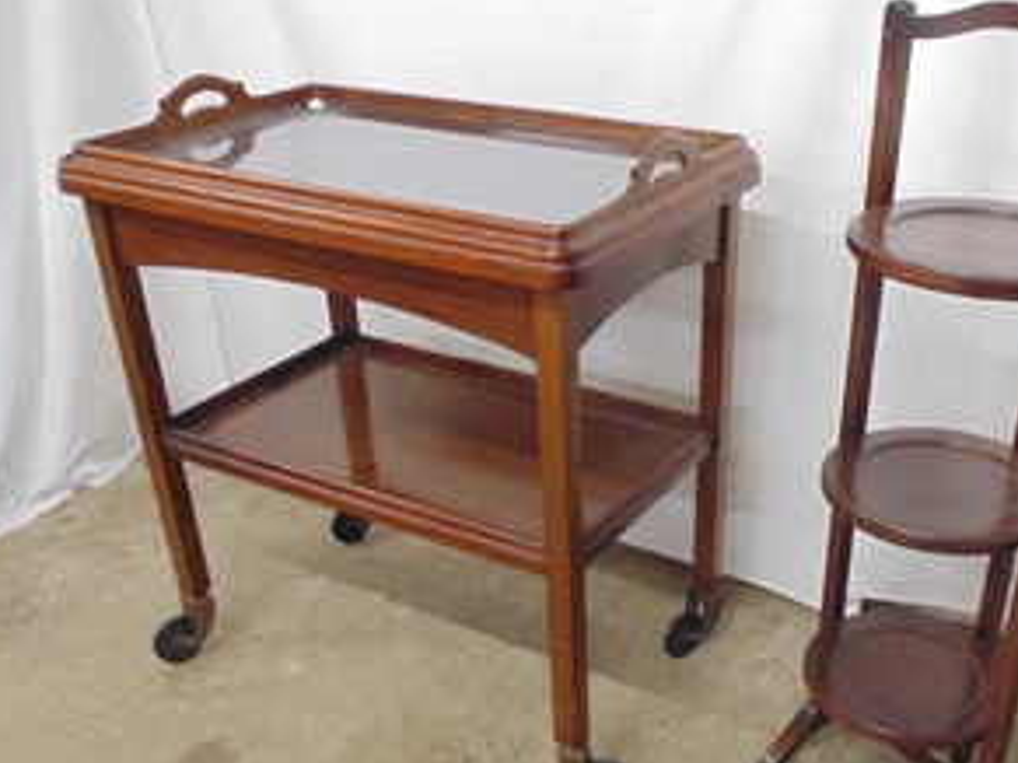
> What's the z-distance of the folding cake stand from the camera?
4.7 ft
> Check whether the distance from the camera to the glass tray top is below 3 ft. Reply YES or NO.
NO
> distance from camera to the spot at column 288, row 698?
5.6 ft
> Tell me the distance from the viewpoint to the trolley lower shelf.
5.3 ft
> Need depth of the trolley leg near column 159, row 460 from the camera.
5.4 ft
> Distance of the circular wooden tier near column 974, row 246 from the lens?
4.2 ft
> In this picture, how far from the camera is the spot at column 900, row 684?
5.0 ft
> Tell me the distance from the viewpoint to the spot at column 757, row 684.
5.6 ft
